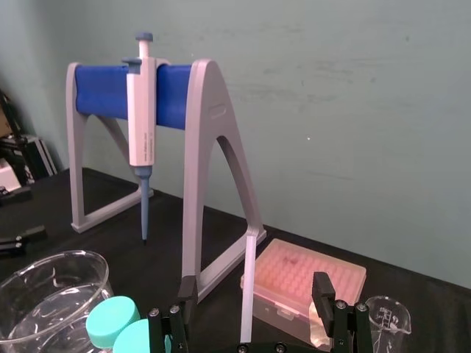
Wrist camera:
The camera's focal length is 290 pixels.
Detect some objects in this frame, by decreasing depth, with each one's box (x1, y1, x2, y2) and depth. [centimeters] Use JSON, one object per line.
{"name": "pink pipette tip box", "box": [254, 239, 366, 343], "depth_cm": 32.4}
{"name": "white pipette", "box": [124, 32, 156, 245], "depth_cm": 30.9}
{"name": "small glass beaker", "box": [366, 296, 411, 353], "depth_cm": 29.1}
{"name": "pipette stand", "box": [67, 60, 266, 342], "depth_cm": 28.8}
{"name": "clear glass dish", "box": [0, 251, 113, 353], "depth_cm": 26.6}
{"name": "teal bottle cap", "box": [85, 296, 140, 349], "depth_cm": 19.7}
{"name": "white plastic strip", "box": [240, 235, 257, 343], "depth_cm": 19.1}

